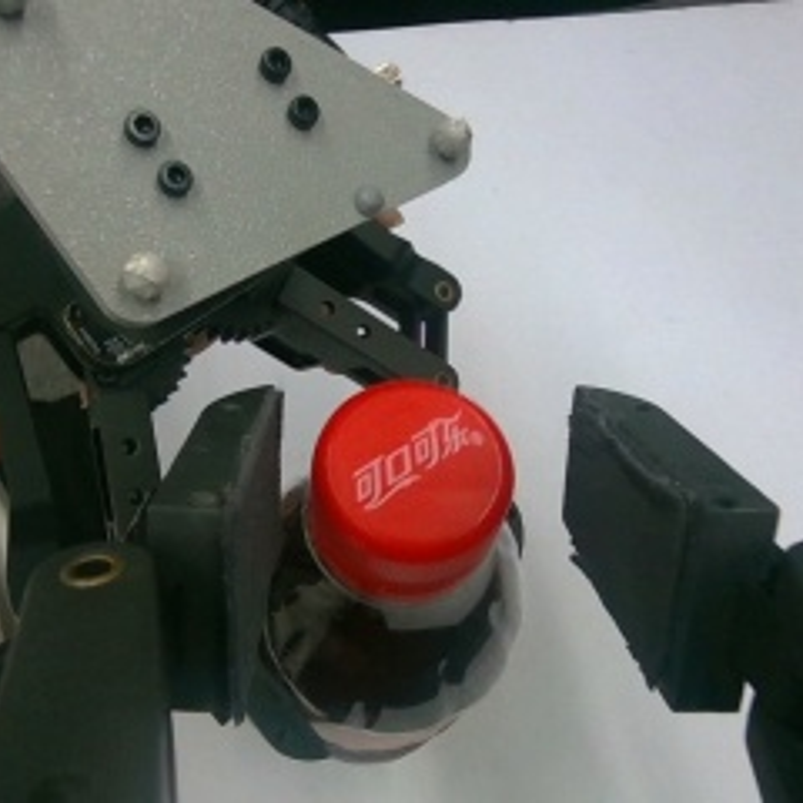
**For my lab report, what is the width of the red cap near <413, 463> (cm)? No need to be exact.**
3 centimeters

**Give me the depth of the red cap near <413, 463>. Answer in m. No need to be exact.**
0.11 meters

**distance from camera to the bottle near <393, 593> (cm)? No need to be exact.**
11 centimeters

